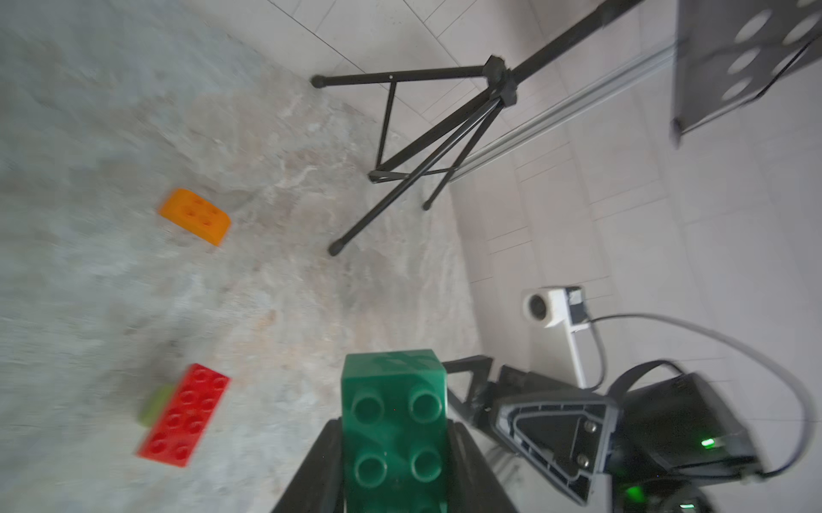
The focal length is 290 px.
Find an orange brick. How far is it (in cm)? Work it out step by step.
Position in the image: (186, 209)
Opposite edges: (188, 229), (205, 199)
Apparent span = √((205 - 188)² + (229 - 199)²) = 34 px
True span ≈ 3.4 cm
Depth = focal length × true span / apparent span = 290 × 3.4 / 34 = 29.0 cm
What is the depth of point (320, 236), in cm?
42.4
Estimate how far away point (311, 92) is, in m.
0.47
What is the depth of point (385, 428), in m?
0.07
